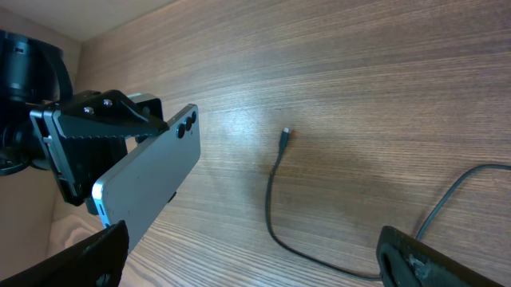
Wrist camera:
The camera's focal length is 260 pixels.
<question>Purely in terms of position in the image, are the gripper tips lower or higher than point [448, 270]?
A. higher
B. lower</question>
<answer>A</answer>
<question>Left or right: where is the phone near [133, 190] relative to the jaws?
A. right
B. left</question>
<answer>B</answer>
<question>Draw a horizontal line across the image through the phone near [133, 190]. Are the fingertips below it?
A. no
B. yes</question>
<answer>B</answer>
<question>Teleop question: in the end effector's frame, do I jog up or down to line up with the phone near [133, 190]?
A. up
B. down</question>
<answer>B</answer>
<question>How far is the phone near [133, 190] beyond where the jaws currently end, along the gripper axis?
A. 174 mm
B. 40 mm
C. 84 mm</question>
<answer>C</answer>
